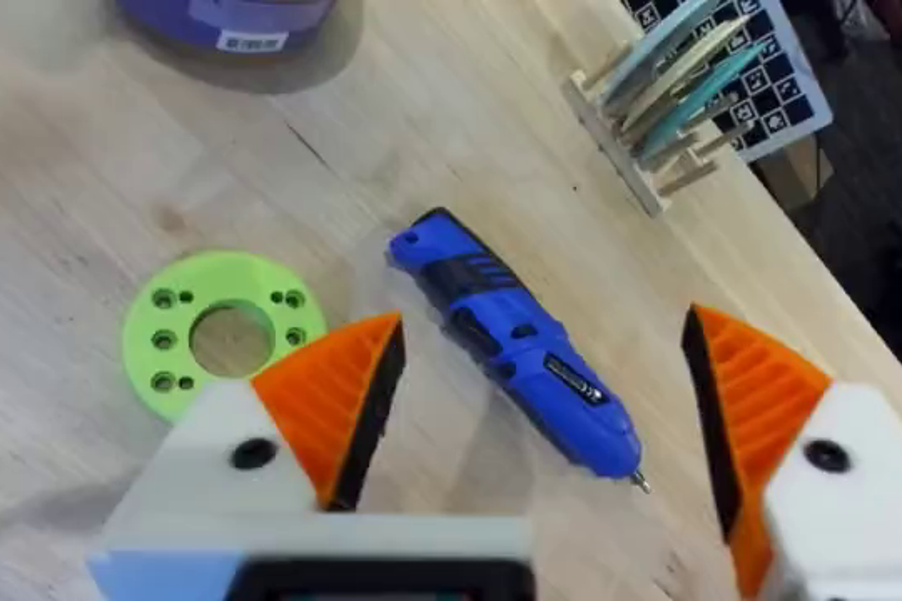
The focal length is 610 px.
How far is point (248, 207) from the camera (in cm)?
32.9
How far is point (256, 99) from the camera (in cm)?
34.5
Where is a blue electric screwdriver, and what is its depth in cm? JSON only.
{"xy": [516, 341], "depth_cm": 35.4}
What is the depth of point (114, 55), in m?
0.31
